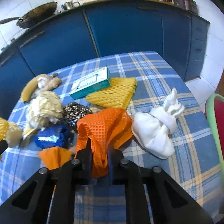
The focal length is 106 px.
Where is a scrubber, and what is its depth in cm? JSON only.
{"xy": [76, 112], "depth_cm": 15.3}
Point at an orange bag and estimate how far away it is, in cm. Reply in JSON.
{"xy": [102, 127], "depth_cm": 10.6}
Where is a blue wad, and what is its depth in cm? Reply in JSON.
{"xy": [52, 138], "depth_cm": 12.9}
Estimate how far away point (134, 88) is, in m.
0.191
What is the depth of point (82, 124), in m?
0.116
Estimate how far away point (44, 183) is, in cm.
5.2
